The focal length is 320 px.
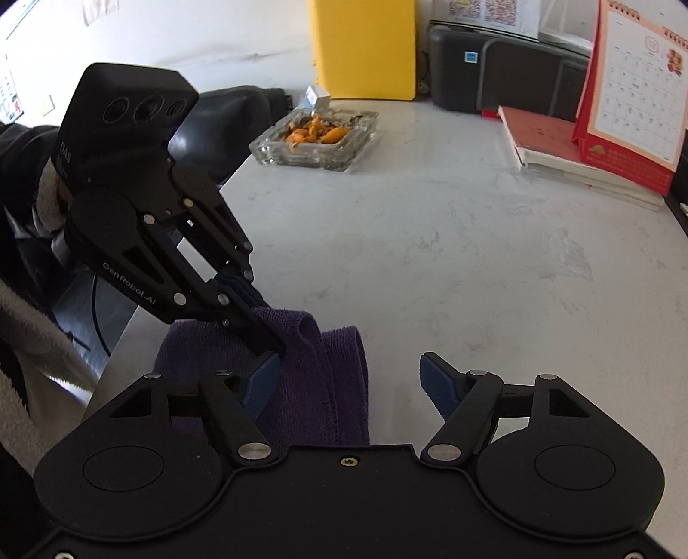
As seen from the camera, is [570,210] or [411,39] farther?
[411,39]

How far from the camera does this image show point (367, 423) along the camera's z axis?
18.1 centimetres

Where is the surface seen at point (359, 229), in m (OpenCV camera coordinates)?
(0.010, -0.052, 0.310)

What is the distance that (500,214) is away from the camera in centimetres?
31.3

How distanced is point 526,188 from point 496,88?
0.23 m

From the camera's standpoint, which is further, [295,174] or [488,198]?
[295,174]

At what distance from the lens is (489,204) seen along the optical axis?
32.4 cm

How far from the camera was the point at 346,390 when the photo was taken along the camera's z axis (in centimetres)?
18.6

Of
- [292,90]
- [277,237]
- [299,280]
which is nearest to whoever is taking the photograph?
[299,280]

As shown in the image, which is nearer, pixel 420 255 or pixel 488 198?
pixel 420 255

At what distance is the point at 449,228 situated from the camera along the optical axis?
0.30m

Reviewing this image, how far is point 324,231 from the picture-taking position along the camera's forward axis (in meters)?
0.31

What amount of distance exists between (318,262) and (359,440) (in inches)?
6.32

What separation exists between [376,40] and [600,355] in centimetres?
58.7

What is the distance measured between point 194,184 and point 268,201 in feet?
0.51

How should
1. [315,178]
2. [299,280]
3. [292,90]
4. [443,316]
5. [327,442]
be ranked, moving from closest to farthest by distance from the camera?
[327,442], [443,316], [299,280], [315,178], [292,90]

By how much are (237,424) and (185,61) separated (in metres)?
1.09

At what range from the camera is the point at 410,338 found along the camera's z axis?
0.23 metres

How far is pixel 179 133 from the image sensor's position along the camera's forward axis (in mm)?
715

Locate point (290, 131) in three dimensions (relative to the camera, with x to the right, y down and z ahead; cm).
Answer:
(-8.7, -22.2, 42.9)

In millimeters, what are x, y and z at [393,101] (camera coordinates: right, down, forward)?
(86, -353, 552)

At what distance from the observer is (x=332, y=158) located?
1.201 ft

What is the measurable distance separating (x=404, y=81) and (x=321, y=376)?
56.3 cm
